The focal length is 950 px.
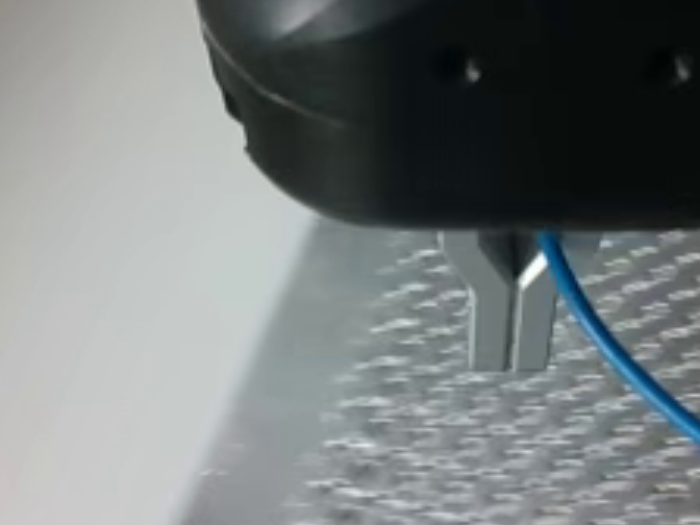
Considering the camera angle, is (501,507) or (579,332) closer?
(501,507)

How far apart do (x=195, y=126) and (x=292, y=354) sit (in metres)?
0.182

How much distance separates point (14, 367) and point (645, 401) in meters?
0.303

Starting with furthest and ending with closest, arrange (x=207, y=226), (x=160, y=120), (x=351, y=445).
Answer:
(x=160, y=120) → (x=207, y=226) → (x=351, y=445)

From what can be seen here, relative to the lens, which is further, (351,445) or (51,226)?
(51,226)

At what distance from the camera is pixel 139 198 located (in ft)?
1.745

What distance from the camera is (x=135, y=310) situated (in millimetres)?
483

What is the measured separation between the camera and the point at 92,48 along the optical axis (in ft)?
2.063

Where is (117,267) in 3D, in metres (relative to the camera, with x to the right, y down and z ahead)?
(-0.119, 0.003, 0.504)

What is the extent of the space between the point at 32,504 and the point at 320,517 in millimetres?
136

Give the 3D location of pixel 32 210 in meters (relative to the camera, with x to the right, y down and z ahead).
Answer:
(-0.174, -0.028, 0.548)

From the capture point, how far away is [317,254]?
466mm

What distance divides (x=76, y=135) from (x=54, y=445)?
20.6 cm

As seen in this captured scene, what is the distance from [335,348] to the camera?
1.414 ft

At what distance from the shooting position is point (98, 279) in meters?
0.502

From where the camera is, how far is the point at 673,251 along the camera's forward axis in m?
0.411

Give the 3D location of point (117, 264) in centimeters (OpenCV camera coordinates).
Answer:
(-12.0, 0.1, 50.6)

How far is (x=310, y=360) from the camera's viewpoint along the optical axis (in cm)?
43.0

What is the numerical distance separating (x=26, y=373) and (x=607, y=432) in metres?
0.281

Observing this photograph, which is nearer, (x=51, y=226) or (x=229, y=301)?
(x=229, y=301)

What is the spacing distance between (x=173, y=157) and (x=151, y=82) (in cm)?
7.2

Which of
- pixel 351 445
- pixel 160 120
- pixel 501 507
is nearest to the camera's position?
pixel 501 507

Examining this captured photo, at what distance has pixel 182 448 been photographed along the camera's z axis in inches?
16.77
